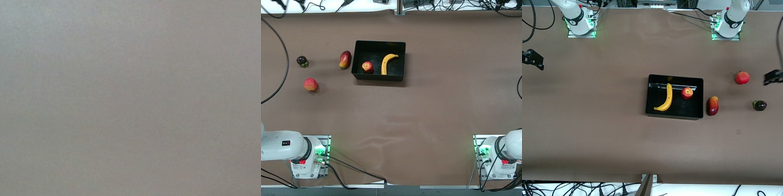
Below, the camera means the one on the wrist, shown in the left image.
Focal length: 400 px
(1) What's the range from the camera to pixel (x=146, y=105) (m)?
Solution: 0.587 metres
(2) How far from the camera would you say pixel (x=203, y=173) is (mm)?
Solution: 583 millimetres
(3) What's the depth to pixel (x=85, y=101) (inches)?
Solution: 23.6 inches
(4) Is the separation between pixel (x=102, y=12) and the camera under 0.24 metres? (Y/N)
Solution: N
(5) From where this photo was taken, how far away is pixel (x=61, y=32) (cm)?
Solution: 59.6 centimetres
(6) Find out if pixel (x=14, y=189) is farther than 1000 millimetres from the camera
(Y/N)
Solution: N
